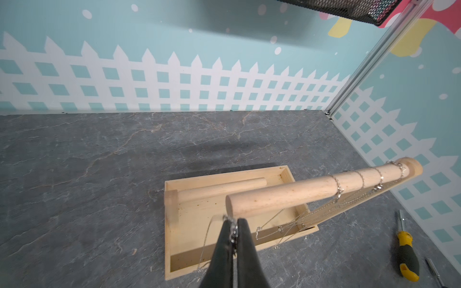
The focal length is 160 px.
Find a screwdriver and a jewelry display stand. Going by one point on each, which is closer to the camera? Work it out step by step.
Screwdriver: pixel (407, 259), depth ~ 36.2 cm
Jewelry display stand: pixel (261, 195), depth ~ 12.3 cm
Comparison: 12.3 < 36.2
Closer to the camera: jewelry display stand
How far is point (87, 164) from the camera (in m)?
0.345
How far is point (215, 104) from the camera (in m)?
0.568
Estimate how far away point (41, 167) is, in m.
0.320
